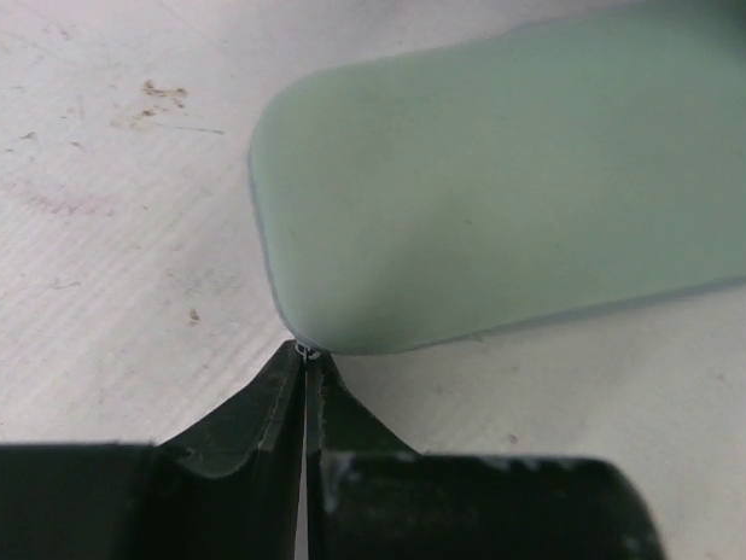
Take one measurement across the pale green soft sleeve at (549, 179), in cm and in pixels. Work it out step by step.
True size ~ 9.2 cm
Endpoints: (519, 30), (577, 310)
Size in the image = sqrt((577 - 519)**2 + (310 - 30)**2) = 286 px
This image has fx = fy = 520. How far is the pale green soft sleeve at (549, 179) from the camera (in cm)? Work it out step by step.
Distance = focal length * true size / size in the image = 520 * 9.2 / 286 = 16.7 cm
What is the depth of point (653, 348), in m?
0.15
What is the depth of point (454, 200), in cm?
15.8
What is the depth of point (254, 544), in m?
0.07
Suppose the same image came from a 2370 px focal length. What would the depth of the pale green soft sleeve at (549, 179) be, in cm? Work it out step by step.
Distance = focal length * true size / size in the image = 2370 * 9.2 / 286 = 76.2 cm
